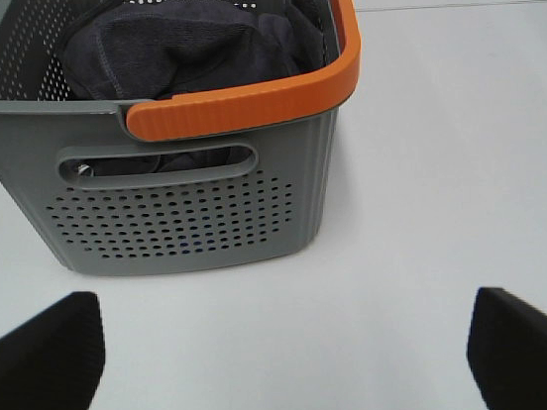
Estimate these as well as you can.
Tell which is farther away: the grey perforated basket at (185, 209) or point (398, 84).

Point (398, 84) is farther.

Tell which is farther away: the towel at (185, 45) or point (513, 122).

Point (513, 122) is farther.

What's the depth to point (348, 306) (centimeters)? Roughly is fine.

I'd estimate 40cm.

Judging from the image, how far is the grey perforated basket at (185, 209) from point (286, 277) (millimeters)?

Roughly 119mm in a straight line.

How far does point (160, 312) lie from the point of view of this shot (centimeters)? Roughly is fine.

It's about 40cm away.

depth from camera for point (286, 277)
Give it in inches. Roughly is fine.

Maybe 16in.

